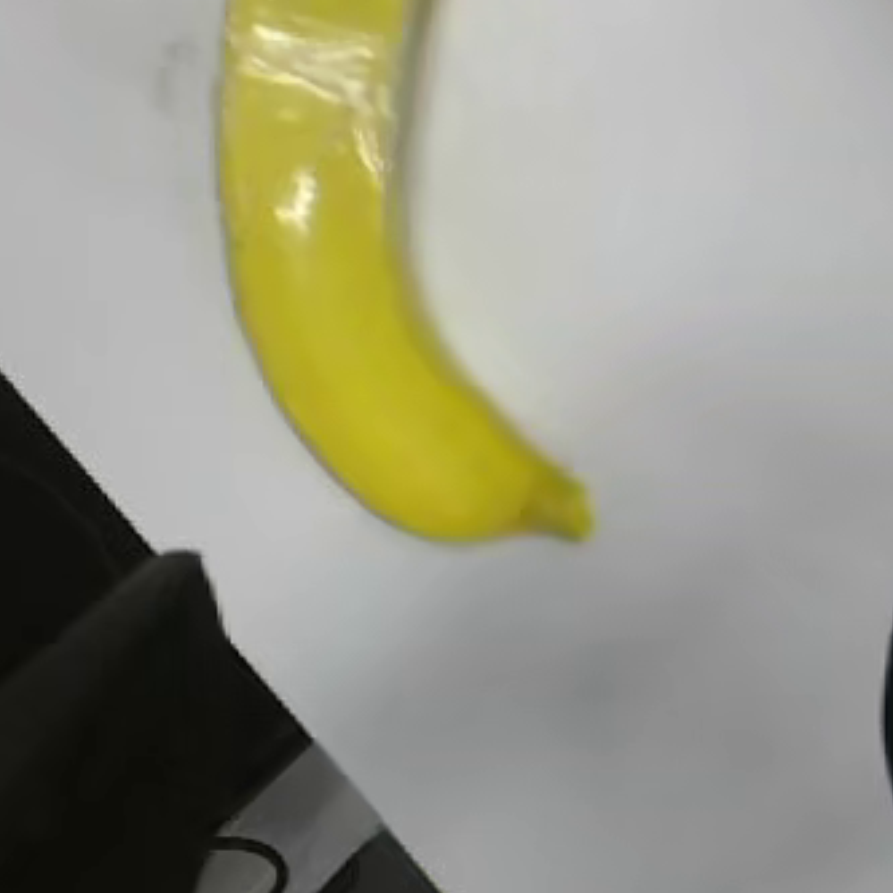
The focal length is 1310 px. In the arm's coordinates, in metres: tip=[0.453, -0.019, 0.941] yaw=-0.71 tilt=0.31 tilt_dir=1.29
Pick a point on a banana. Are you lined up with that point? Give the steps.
Banana: pixel (333, 242)
Where the gripper would land: (653, 393)
Offset right in the picture ≈ -0.062 m
Offset up in the picture ≈ 0.032 m
Picture right, in the arm's axes = (cos(yaw), sin(yaw)) = (cos(-0.71), sin(-0.71)) = (0.758, -0.652)
Picture up, in the arm's axes = (-sin(yaw), cos(yaw)) = (0.652, 0.758)
Move = offset right × picture right + offset up × picture up = -0.062 × (0.758, -0.652) + 0.032 × (0.652, 0.758) = (-0.026, 0.065) m
New position = tip + move = (0.453, -0.019) + (-0.026, 0.065) = (0.427, 0.046) m
Distance to move = √((-0.026)² + 0.065²) = 0.070 m
Lined up (within 0.02 m)? 0.070 ≥ 0.02, so no
